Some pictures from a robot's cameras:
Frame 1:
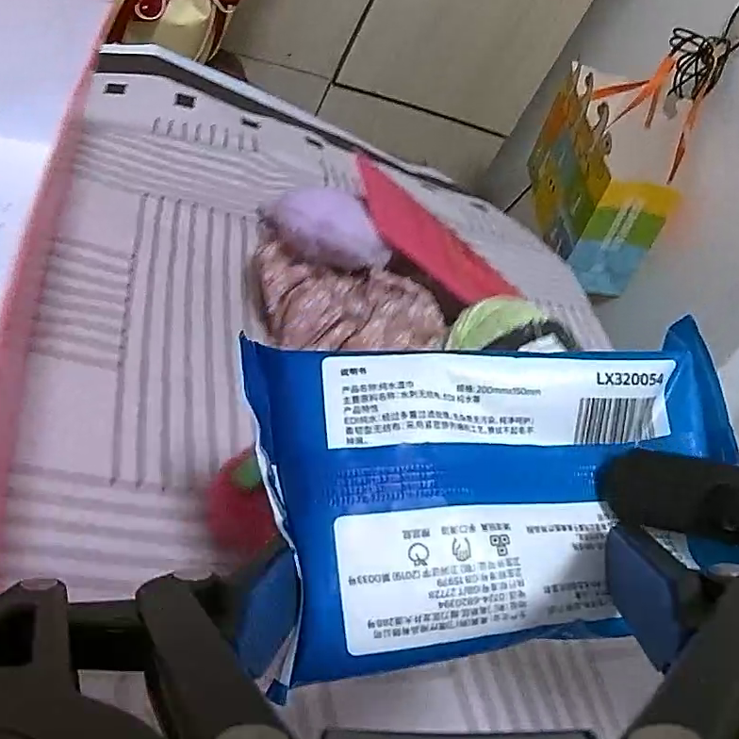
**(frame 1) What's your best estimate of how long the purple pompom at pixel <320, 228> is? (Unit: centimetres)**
Approx. 6.3 cm

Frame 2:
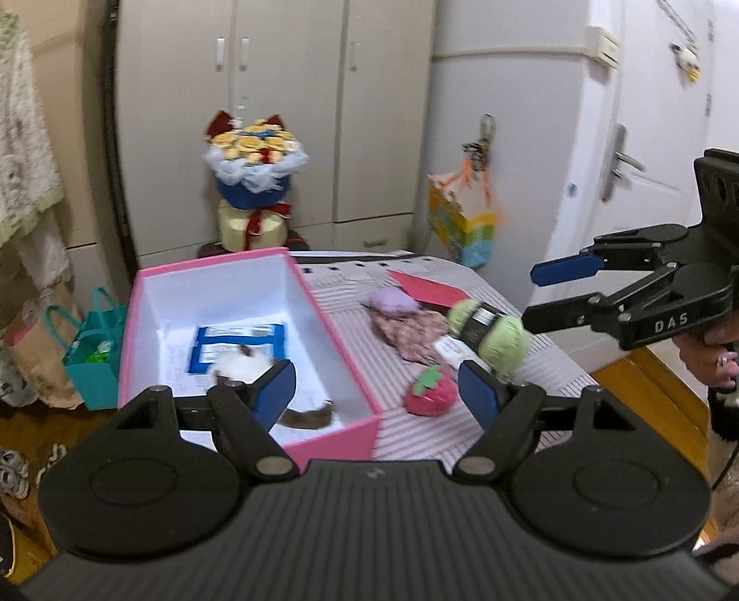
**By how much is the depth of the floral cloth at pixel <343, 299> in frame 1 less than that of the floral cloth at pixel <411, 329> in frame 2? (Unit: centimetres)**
13.5 cm

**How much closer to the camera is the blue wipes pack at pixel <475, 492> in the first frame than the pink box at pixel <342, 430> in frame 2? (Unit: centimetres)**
7.9 cm

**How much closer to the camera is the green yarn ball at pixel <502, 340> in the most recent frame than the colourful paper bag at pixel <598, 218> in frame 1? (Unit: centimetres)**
38.8 cm

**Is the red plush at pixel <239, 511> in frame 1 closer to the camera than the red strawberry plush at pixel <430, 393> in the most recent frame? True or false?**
True

